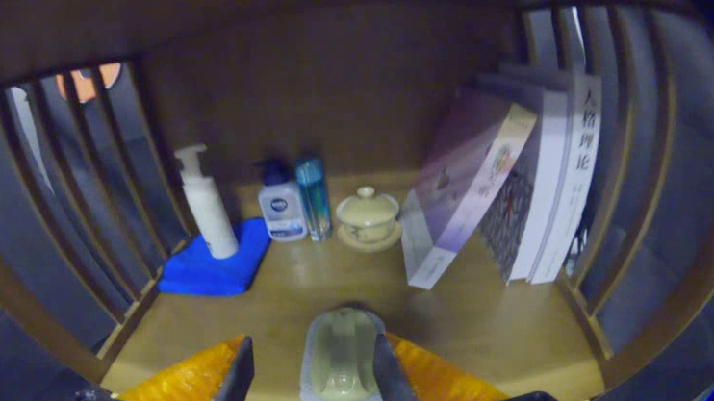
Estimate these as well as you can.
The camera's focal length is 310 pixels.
What's the depth of the blue cloth at x=216, y=271 in this frame, in meters?
Seen from the camera, the blue cloth at x=216, y=271 lies at a depth of 0.352m.

Tell me the distance from the viewpoint to the spot at x=446, y=195. Report lengths in meters.
From the lens, the spot at x=446, y=195 is about 0.304m away.

Would the lidded cup at x=368, y=218 be farther from the viewpoint than the small pale dish at x=342, y=363?
yep

Going by depth from the camera, is the spot at x=155, y=276 the nearer one relative to the counter at x=466, y=319?
nope

Less than 0.3m from the camera: is that where the spot at x=159, y=256 is?
nope

which is deeper the pump bottle at x=206, y=205 or the spot at x=533, y=37
Of the pump bottle at x=206, y=205 and the spot at x=533, y=37, the more remote from the camera is the pump bottle at x=206, y=205.

Tell me if the spot at x=402, y=22 is beyond 0.8m from the camera.
nope

Is the spot at x=275, y=277 set back farther from the camera than the spot at x=151, y=22?
yep

